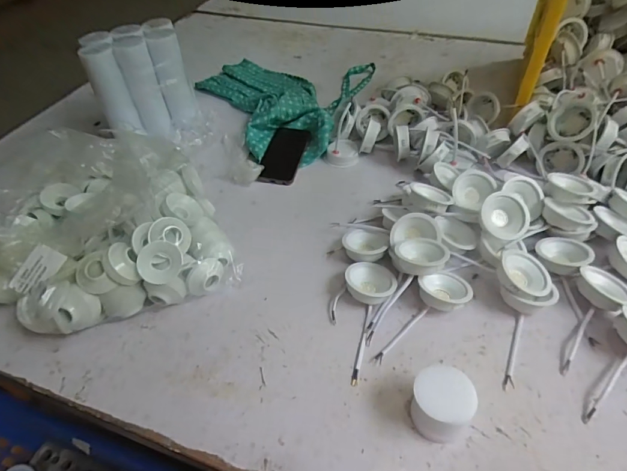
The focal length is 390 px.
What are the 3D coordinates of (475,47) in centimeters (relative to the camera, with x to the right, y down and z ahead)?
(45.8, -53.1, 111.1)

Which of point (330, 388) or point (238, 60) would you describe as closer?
point (330, 388)

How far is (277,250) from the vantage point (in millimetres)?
625

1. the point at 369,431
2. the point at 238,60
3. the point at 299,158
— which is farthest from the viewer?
the point at 238,60

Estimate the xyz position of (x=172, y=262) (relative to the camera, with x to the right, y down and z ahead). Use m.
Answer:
(-0.194, 0.037, 0.543)

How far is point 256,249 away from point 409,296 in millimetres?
245

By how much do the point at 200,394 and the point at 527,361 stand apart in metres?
0.403

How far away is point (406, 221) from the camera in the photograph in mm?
581

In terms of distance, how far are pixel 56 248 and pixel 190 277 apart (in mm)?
186

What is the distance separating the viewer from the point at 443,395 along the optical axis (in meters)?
0.418

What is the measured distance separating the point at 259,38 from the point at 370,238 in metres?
0.847

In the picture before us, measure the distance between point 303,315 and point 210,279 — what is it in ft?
0.476

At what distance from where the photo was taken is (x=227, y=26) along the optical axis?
126.5 centimetres

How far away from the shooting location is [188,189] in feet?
2.069

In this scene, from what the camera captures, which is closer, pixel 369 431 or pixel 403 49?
pixel 369 431

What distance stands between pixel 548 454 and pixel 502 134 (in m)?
0.526

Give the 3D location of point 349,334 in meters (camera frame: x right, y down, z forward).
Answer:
(0.048, 0.132, 0.523)

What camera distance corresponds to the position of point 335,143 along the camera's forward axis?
780mm

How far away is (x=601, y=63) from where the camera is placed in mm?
730

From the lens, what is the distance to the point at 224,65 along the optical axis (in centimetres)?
105.4

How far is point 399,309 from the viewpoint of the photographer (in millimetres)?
547

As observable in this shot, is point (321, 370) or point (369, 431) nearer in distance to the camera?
point (369, 431)

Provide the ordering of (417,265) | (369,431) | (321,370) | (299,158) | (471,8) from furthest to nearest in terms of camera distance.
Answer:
(471,8) → (299,158) → (417,265) → (321,370) → (369,431)
